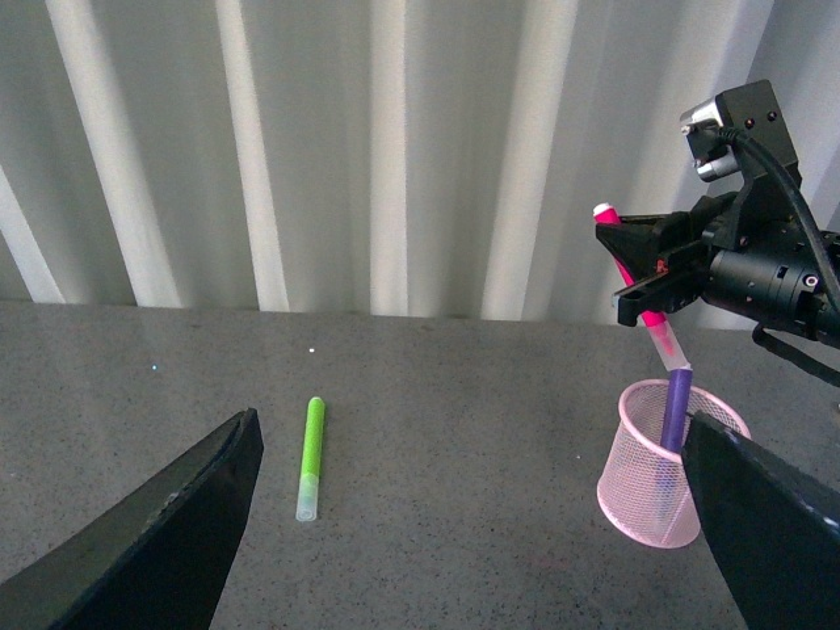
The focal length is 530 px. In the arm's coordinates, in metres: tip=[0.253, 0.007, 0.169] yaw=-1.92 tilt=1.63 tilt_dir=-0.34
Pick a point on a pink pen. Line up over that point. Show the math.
Pink pen: at (658, 324)
Where the gripper would land: below the picture
Gap right in the picture ≈ 0.148 m
Gap up in the picture ≈ 0.220 m
Picture right, in the arm's axes = (cos(yaw), sin(yaw)) = (cos(-1.92), sin(-1.92)) = (-0.342, -0.940)
Picture up, in the arm's axes = (-sin(yaw), cos(yaw)) = (0.940, -0.342)
Move = gap right × picture right + gap up × picture up = 0.148 × (-0.342, -0.940) + 0.220 × (0.940, -0.342) = (0.156, -0.214) m
Target = tip + move = (0.253, 0.007) + (0.156, -0.214) = (0.409, -0.207) m
Length of the move = √(0.156² + (-0.214)²) = 0.265 m
Lined up to begin with (within 0.02 m)? 0.265 ≥ 0.02, so no
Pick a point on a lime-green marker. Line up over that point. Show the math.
Lime-green marker: at (310, 462)
Where the gripper would land: below the picture
Gap right in the picture ≈ -0.095 m
Gap up in the picture ≈ 0.263 m
Picture right, in the arm's axes = (cos(yaw), sin(yaw)) = (cos(-1.92), sin(-1.92)) = (-0.342, -0.940)
Picture up, in the arm's axes = (-sin(yaw), cos(yaw)) = (0.940, -0.342)
Move = gap right × picture right + gap up × picture up = -0.095 × (-0.342, -0.940) + 0.263 × (0.940, -0.342) = (0.280, -0.001) m
Target = tip + move = (0.253, 0.007) + (0.280, -0.001) = (0.533, 0.006) m
Length of the move = √(0.280² + (-0.001)²) = 0.280 m
Lined up to begin with (within 0.02 m)? 0.280 ≥ 0.02, so no
